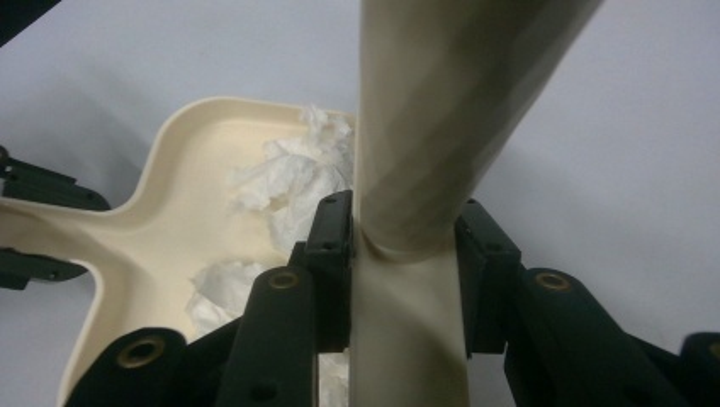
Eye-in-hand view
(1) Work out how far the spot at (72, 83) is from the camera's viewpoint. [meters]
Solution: Somewhere near 0.273 meters.
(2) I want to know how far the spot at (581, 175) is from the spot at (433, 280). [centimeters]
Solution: Looks like 14.5 centimeters.
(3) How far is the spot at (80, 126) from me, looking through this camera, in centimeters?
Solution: Depth: 25.4 centimeters.
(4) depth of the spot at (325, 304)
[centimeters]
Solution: Depth: 8.0 centimeters.
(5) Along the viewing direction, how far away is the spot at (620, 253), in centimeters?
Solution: 17.0 centimeters from the camera.
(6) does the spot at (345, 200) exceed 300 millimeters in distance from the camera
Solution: No.
